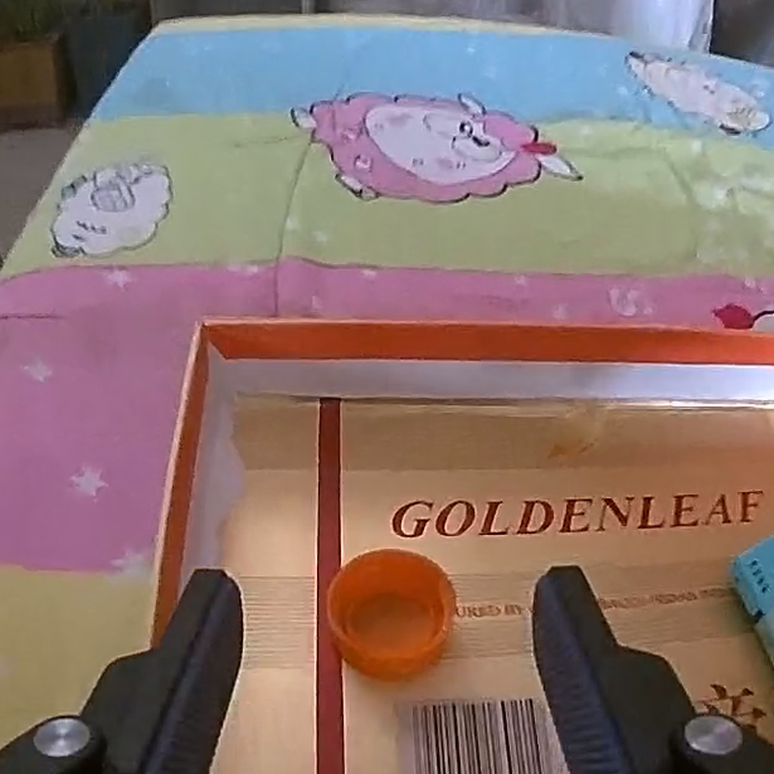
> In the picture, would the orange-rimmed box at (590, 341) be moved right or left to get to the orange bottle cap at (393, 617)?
left
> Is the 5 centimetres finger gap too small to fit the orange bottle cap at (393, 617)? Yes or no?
no
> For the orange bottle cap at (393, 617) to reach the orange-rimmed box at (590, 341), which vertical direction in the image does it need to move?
up
